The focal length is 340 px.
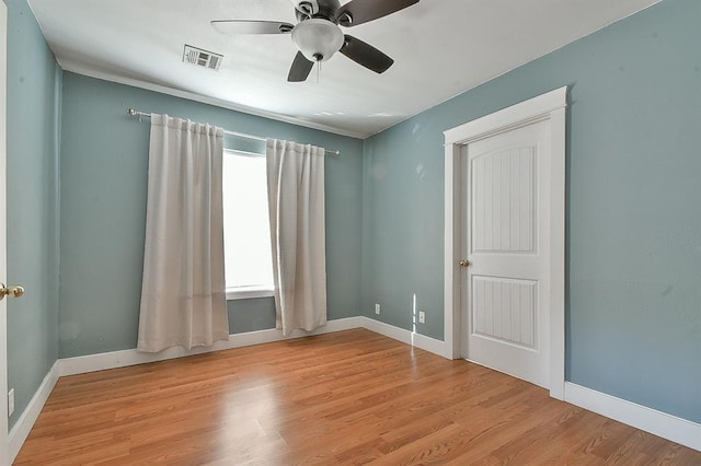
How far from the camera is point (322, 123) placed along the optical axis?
3.95m

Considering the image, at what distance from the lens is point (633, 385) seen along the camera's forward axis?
200 centimetres

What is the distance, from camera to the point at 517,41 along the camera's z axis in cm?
231

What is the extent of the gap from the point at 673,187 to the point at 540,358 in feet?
4.67

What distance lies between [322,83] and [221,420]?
8.80 ft

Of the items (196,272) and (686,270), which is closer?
(686,270)

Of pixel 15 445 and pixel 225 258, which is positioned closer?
pixel 15 445

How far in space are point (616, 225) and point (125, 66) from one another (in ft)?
12.3

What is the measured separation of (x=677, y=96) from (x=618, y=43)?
51 centimetres

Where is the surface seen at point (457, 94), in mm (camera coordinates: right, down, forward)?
(996, -1292, 3131)

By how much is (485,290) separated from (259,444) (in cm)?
214

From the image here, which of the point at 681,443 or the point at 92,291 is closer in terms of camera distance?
the point at 681,443

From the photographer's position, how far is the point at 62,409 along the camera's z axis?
7.07 feet

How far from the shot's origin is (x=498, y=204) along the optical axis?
2852 mm

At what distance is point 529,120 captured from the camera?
2.58 metres

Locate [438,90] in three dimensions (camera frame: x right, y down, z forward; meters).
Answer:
(0.80, -1.30, 3.06)

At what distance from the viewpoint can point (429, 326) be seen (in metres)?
3.40

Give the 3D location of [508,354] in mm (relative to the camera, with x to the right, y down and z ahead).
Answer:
(1303, 1006, 2766)

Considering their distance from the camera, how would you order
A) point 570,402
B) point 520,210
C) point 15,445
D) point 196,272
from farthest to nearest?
point 196,272, point 520,210, point 570,402, point 15,445

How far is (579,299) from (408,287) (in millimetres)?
1715

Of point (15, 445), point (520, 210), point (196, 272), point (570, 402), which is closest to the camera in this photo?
point (15, 445)

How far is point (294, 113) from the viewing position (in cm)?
366

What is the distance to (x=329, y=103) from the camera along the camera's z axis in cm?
338
